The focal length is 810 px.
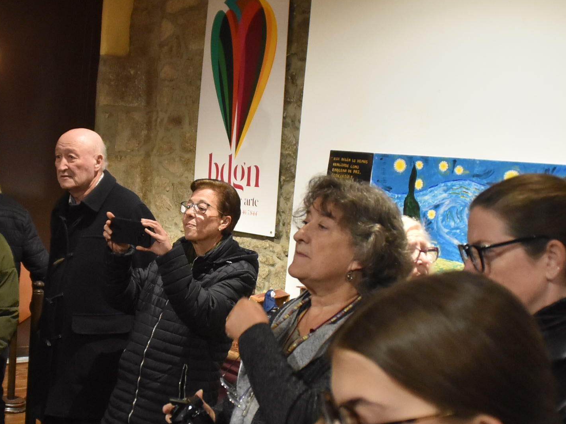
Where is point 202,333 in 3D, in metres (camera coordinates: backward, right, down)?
(-2.64, -0.26, 0.40)

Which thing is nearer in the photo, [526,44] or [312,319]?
[312,319]

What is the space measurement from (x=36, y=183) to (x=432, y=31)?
142 inches

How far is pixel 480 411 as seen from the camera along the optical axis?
2.91 ft

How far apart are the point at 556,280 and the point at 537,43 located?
2.81 meters

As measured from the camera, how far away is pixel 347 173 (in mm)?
4939

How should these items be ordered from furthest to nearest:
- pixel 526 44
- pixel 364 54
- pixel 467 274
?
pixel 364 54, pixel 526 44, pixel 467 274

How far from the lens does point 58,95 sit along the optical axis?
6.70 meters

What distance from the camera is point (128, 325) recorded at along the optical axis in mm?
3236

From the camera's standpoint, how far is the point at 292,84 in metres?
5.55

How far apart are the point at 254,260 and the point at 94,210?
85 cm

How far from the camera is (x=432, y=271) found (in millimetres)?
3522

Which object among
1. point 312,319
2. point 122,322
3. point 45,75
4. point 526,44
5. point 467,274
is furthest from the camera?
point 45,75

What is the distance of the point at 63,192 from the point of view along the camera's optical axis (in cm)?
678

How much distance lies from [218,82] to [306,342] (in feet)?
14.7

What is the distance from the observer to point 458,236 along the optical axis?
171 inches

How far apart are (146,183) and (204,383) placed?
4.23 metres

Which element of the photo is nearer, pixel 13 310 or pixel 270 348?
pixel 270 348

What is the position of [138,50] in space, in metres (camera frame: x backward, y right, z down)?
(-6.93, -1.24, -1.39)

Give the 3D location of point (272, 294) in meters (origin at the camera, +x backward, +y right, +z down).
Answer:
(-3.92, -0.05, 0.40)

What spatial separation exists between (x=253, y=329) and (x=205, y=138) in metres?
4.59

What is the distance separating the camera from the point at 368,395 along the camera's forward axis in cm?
92

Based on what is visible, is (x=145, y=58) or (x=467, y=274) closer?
(x=467, y=274)
